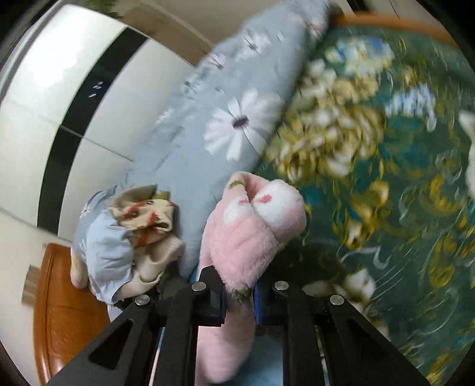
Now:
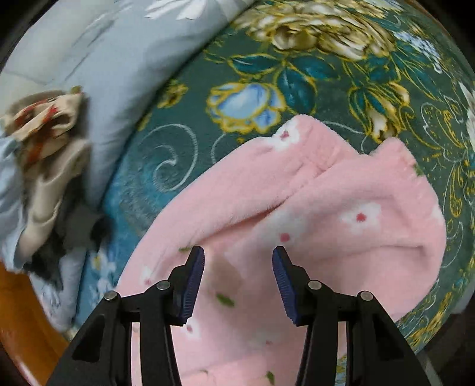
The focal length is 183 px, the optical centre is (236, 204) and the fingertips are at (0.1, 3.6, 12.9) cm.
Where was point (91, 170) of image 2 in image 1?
[184, 259]
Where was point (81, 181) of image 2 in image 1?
[177, 264]
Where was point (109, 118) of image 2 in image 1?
[195, 230]
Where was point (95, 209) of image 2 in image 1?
[185, 280]
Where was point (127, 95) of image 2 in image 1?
[204, 218]
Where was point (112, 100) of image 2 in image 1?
[195, 218]
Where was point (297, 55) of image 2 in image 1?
[302, 187]
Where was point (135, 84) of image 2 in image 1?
[208, 211]
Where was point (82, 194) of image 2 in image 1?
[177, 271]
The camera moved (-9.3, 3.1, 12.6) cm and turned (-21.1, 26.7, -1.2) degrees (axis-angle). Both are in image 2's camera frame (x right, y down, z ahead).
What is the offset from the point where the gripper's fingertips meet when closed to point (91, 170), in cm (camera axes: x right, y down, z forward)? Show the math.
Same point in image 1: (184, 259)
Lens distortion: too large to triangulate
Depth by eye ≈ 18.1 cm
Right of the camera ≈ -19.1 cm
Down from the camera ≈ -4.5 cm
Offset = (right, down, depth) - fingertips = (-19.1, -4.5, 18.1) - (0.1, 3.6, 12.9) = (-19.2, -8.1, 5.2) cm
Would closing now pinch that exact spot? no
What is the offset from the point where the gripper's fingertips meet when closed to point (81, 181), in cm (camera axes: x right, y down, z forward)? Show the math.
Same point in image 1: (177, 264)
Lens distortion: too large to triangulate
Depth by eye ≈ 18.0 cm
Right of the camera ≈ -21.1 cm
Down from the camera ≈ -3.2 cm
Offset = (right, down, depth) - fingertips = (-21.1, -3.2, 18.0) - (0.1, 3.6, 12.9) = (-21.2, -6.8, 5.1) cm
Would closing now pinch that exact spot? no
